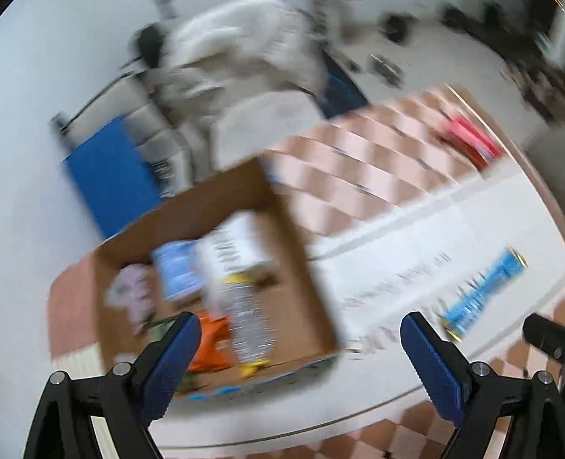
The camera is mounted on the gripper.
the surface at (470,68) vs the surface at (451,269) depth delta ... 987 mm.
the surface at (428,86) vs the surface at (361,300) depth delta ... 967 mm.
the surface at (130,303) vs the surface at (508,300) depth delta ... 97 mm.
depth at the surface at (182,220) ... 363 mm.
